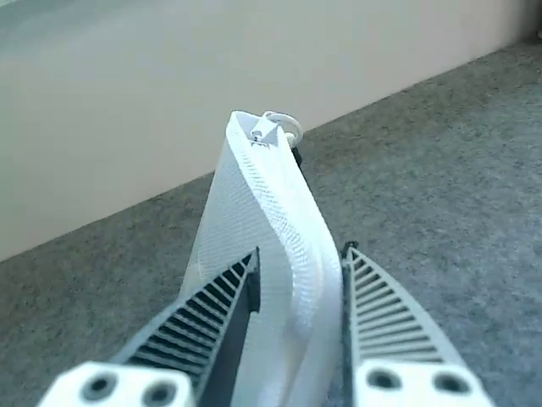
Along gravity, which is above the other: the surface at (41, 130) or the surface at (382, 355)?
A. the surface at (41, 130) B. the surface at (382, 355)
B
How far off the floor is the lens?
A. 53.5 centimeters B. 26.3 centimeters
B
